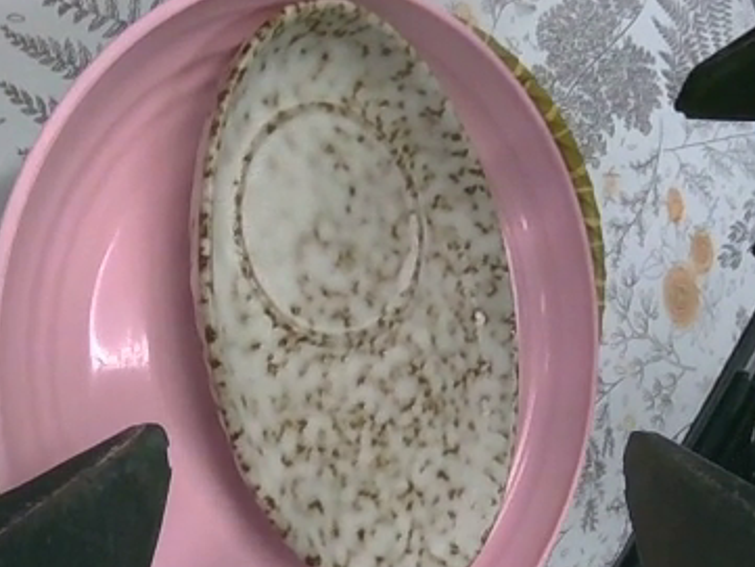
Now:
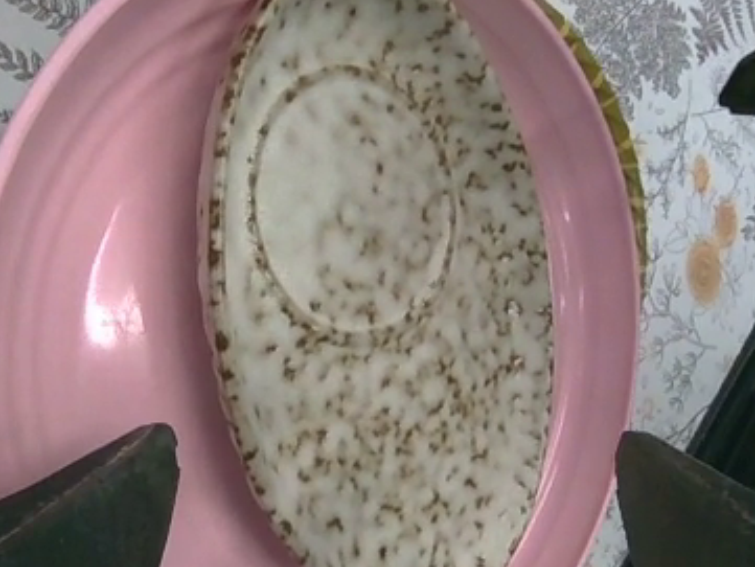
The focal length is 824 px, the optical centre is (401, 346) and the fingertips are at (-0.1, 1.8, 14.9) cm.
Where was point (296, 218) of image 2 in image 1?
[277, 232]
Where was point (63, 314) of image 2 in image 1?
[75, 317]
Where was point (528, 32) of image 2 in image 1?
[483, 72]
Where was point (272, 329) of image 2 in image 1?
[257, 329]
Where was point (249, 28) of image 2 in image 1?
[232, 70]
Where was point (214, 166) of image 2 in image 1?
[203, 184]
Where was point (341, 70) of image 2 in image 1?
[316, 106]
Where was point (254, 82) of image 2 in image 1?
[238, 116]
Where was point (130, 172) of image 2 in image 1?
[132, 195]
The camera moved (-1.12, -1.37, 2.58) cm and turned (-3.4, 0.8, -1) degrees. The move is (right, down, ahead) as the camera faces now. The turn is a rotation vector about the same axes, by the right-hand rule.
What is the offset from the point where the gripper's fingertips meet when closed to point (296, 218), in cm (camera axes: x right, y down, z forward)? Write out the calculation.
In image 1: (277, 232)
Lens distortion: small
Corrected for the turn = (277, 232) rotated by (3.4, -0.8, 1) degrees = (266, 179)
Parallax in y = 179 - 218 = -39 px
Pixels from centre = 179 - 346 = -167 px
Depth = (focal length * move down - pixels from centre * move ahead) / parallax = (824 * (-1.37) - (-167) * 2.58) / (-39) = (-1128.88 - (-430.86)) / (-39) = -698.02 / (-39) = 17.9 cm
Right of the camera = (x - centre x) * depth / focal length = (296 - 401) * 17.9 / 824 = -2.3 cm
Down from the camera = (y - centre y) * depth / focal length = (218 - 346) * 17.9 / 824 = -2.8 cm
From the fingertips = (right, down, depth) - fingertips = (-2.3, -2.8, 17.9) - (-0.1, 1.8, 14.9) = (-2.2, -4.6, 3.0) cm
If I closed now, would that point be between the fingertips? no
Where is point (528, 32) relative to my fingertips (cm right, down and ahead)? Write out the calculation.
In image 1: (483, 72)
Lens distortion: small
Corrected for the turn = (483, 72) rotated by (3.4, -0.8, 1) degrees = (478, 18)
Parallax in x = 478 - 528 = -50 px
Pixels from centre = 478 - 401 = 77 px
Depth = (focal length * move right - pixels from centre * move ahead) / parallax = (824 * (-1.12) - 77 * 2.58) / (-50) = (-922.88 - 198.66) / (-50) = -1121.54 / (-50) = 22.4 cm
Right of the camera = (x - centre x) * depth / focal length = (528 - 401) * 22.4 / 824 = 3.5 cm
Down from the camera = (y - centre y) * depth / focal length = (32 - 346) * 22.4 / 824 = -8.5 cm
From the fingertips = (right, down, depth) - fingertips = (3.5, -8.5, 22.4) - (-0.1, 1.8, 14.9) = (3.6, -10.3, 7.5) cm
If I closed now, would that point be between the fingertips? no
